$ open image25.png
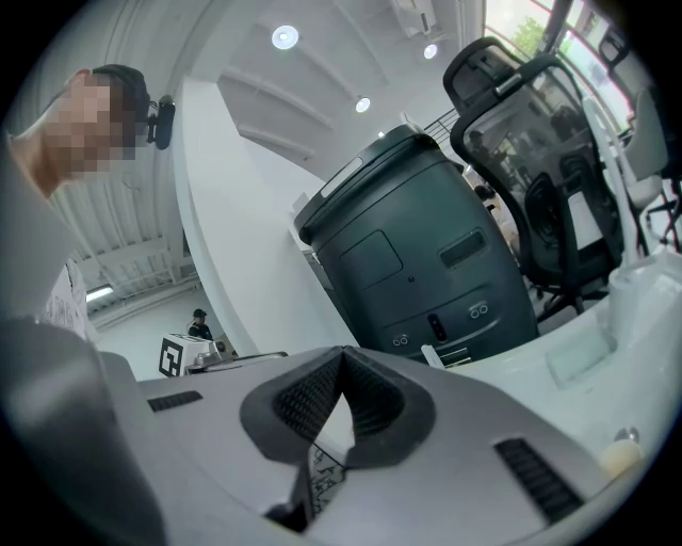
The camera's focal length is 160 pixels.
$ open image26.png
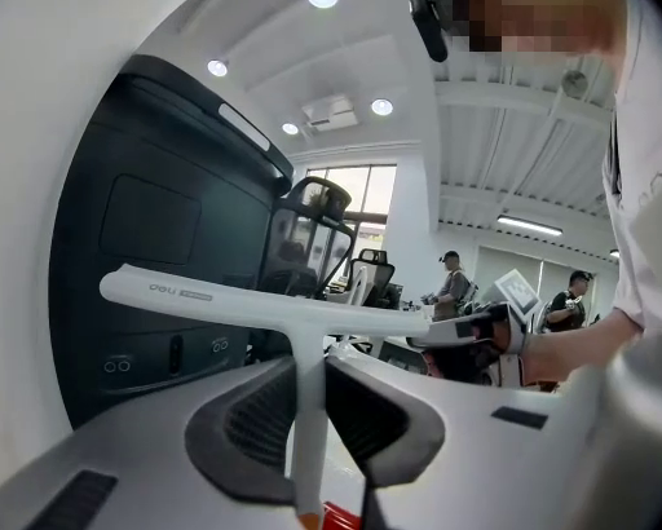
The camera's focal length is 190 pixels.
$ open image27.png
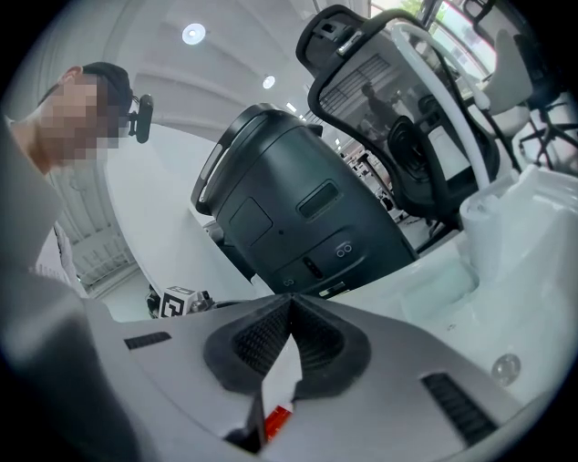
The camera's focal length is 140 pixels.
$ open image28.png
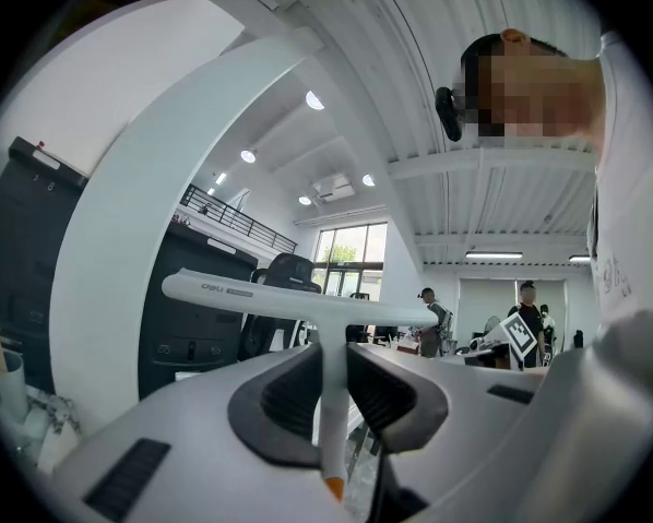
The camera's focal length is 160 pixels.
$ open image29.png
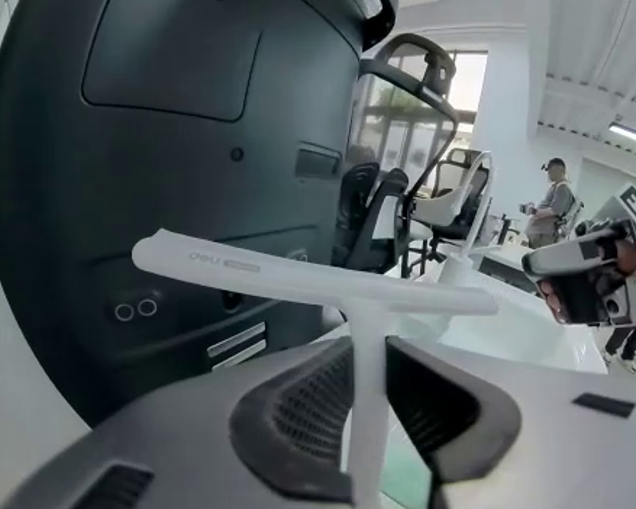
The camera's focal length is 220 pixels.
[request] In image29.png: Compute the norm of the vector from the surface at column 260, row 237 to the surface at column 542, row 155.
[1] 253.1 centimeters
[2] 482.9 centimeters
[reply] [2]
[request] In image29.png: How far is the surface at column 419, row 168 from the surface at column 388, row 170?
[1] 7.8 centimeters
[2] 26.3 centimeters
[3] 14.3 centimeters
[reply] [3]
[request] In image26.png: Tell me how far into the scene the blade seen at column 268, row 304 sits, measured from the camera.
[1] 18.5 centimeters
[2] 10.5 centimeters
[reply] [2]
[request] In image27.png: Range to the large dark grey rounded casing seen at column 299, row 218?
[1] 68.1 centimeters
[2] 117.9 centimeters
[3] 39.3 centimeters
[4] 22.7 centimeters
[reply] [3]
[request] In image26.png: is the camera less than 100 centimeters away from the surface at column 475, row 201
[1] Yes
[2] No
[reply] [2]
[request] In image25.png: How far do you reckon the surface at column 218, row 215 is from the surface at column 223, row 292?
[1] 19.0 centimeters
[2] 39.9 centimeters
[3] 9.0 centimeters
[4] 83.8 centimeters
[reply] [1]
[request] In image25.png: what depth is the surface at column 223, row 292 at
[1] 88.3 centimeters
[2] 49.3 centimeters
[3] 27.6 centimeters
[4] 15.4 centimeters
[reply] [3]
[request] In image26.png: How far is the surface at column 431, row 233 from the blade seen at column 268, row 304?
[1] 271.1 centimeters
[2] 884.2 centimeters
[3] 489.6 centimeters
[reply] [3]
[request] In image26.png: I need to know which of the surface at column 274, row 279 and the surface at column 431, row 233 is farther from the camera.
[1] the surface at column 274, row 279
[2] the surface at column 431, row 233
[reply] [2]
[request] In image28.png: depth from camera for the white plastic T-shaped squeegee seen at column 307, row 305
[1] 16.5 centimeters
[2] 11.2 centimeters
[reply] [2]
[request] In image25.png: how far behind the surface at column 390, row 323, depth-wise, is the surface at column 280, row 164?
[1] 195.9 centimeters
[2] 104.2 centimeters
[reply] [1]
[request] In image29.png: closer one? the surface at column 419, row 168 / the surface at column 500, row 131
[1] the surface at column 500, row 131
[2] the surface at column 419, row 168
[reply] [2]
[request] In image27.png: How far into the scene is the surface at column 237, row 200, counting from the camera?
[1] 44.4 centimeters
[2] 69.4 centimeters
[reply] [1]
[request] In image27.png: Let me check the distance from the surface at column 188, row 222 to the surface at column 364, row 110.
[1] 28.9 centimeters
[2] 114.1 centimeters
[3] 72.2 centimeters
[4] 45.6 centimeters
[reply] [3]
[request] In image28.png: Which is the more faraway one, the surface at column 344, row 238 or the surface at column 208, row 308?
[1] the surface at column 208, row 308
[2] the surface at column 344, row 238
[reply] [2]
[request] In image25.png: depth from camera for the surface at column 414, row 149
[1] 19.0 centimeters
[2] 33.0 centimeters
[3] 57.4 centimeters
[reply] [2]
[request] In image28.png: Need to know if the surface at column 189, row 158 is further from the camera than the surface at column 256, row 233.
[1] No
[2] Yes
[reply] [1]
